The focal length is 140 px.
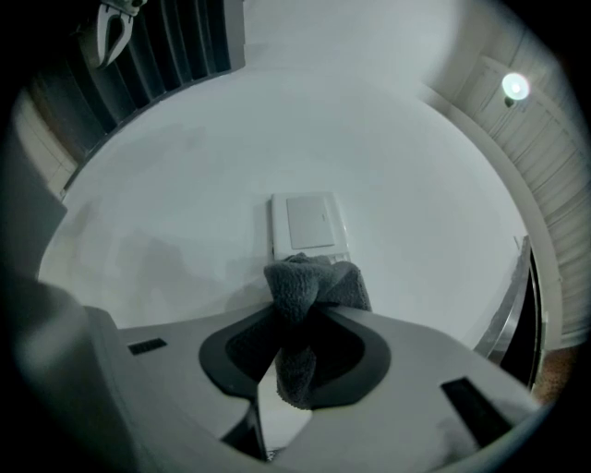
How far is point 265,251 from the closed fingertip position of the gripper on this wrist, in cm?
4.8

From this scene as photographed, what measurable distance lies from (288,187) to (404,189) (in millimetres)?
180

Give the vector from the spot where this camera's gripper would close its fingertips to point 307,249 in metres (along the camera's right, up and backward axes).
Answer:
(0.018, 0.037, -0.023)

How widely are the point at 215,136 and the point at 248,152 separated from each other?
110 millimetres

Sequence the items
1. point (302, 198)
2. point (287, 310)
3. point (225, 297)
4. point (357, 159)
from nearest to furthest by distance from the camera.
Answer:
point (287, 310) < point (225, 297) < point (302, 198) < point (357, 159)

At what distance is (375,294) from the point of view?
4.60 inches

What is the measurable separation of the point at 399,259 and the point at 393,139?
299mm

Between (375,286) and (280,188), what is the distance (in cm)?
15.0

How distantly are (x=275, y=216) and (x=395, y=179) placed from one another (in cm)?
20.0

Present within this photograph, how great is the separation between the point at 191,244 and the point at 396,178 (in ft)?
0.986

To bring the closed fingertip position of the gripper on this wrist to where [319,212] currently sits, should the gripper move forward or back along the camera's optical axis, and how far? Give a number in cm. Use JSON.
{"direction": "forward", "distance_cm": 4.2}

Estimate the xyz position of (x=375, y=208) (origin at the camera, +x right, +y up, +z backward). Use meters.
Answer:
(0.100, 0.030, -0.160)

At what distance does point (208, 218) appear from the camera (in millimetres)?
143

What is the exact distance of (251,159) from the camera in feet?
0.614

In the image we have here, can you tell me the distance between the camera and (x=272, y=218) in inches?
5.70

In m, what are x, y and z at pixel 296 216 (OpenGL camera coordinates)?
(0.001, 0.017, -0.144)

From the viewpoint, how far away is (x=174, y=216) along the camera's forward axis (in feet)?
0.464

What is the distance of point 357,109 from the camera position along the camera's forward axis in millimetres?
314

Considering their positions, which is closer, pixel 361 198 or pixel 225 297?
pixel 225 297

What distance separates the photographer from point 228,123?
0.244 metres

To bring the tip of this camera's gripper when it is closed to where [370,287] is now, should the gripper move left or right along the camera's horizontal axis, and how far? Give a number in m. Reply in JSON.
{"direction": "right", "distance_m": 0.079}

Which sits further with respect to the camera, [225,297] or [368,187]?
[368,187]

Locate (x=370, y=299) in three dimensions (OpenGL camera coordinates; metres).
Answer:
(0.071, -0.064, -0.115)

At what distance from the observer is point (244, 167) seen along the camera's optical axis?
179 millimetres

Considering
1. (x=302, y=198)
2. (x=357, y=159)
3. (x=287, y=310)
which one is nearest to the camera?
(x=287, y=310)

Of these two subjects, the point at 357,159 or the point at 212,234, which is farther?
the point at 357,159

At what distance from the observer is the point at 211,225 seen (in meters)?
0.139
